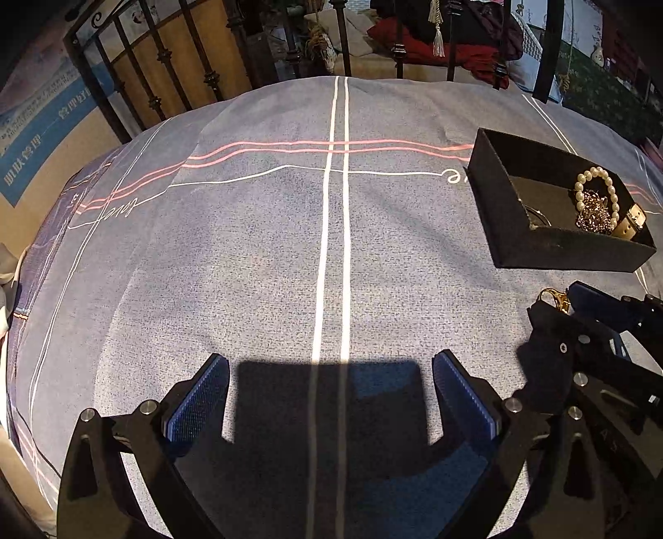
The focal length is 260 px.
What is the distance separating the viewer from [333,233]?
0.491 feet

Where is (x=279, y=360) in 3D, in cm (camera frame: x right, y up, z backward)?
(-2.4, -3.8, -11.5)

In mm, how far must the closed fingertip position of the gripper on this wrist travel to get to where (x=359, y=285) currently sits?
35

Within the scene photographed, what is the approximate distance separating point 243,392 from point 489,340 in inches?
4.96

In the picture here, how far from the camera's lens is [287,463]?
91 mm

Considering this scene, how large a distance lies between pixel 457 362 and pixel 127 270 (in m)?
0.228

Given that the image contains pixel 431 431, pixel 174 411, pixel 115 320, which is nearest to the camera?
pixel 174 411

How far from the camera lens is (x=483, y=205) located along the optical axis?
150 mm

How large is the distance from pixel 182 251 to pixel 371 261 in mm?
126

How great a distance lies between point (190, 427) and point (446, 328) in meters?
0.121

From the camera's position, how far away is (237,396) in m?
0.107

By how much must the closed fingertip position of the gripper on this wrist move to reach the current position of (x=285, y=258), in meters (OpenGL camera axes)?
(-0.026, 0.047, -0.012)

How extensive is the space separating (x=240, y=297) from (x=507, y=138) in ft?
0.716

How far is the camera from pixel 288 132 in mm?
210

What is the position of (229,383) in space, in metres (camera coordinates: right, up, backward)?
(-0.049, -0.050, -0.110)

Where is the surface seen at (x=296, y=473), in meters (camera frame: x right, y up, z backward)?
(-0.015, -0.086, -0.088)

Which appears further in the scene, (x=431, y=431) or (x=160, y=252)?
(x=160, y=252)

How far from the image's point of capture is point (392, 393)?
0.104 m

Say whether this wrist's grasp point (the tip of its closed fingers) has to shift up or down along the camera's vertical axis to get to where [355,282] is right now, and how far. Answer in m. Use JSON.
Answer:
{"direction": "up", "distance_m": 0.033}

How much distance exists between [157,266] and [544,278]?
10.43 inches

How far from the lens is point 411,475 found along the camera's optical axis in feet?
0.274

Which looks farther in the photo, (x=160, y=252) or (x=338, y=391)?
(x=160, y=252)

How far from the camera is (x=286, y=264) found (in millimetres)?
141

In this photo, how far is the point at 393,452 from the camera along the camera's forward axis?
3.56 inches

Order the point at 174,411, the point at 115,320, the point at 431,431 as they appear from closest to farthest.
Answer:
the point at 174,411, the point at 431,431, the point at 115,320

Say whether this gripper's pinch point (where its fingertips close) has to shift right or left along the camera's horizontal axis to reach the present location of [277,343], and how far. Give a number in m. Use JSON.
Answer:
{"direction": "left", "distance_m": 0.026}

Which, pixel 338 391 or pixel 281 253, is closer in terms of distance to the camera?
pixel 338 391
